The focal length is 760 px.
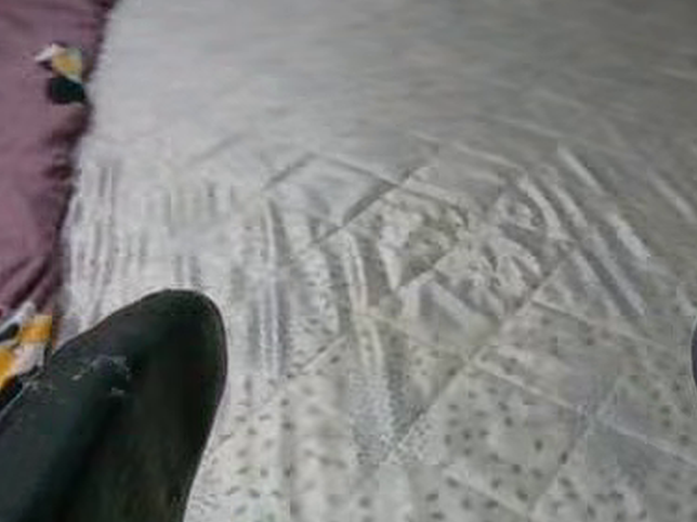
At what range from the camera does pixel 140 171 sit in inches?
30.05

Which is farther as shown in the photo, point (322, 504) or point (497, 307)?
point (497, 307)

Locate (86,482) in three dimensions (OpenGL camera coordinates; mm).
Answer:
(-22, -19, -64)

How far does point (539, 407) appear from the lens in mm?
506

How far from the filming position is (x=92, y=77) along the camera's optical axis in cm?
93.2

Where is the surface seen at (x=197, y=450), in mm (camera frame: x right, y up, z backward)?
(-19, -25, -98)

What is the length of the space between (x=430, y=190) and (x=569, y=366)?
0.258 m

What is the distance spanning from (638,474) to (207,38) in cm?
80.3

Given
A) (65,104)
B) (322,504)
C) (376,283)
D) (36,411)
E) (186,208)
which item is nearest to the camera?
(36,411)

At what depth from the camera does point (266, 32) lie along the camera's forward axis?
3.435ft

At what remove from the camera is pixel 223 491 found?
46.2cm

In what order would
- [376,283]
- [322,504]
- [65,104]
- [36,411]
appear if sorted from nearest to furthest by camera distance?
[36,411] < [322,504] < [376,283] < [65,104]

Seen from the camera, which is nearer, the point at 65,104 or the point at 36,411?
the point at 36,411

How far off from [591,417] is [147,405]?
0.470 meters

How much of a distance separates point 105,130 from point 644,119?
60.2 cm

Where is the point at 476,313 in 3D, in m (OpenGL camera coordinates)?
(0.102, -0.042, -0.586)

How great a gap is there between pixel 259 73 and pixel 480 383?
558 mm

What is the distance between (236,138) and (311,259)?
226 millimetres

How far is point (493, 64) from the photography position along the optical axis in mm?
969

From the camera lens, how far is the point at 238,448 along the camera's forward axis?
488 millimetres

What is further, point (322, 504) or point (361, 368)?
point (361, 368)

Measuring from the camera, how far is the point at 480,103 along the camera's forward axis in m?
0.882

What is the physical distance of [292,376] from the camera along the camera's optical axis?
1.764ft
